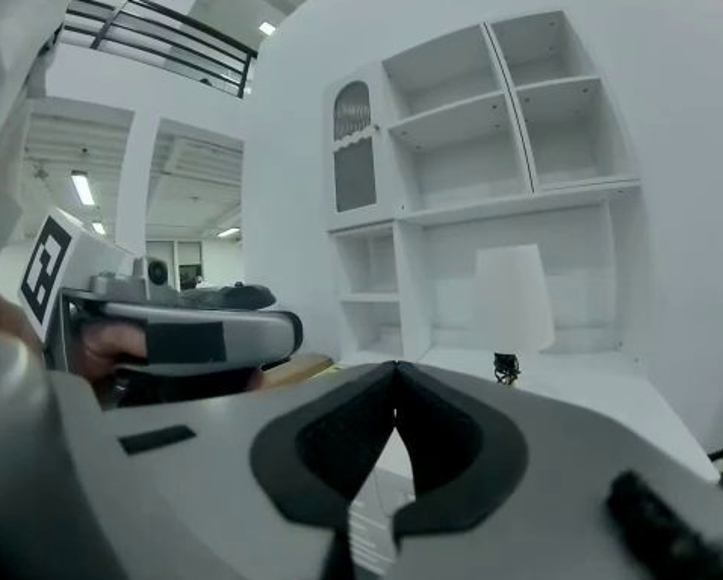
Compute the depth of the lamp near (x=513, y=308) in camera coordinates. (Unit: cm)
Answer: 32.1 cm
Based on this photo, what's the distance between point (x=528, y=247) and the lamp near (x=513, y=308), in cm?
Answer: 10.5 cm
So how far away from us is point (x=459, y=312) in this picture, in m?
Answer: 0.860 m
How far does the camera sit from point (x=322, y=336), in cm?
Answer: 134.2 cm
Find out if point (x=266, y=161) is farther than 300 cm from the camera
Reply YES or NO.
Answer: NO
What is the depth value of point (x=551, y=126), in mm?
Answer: 511 mm
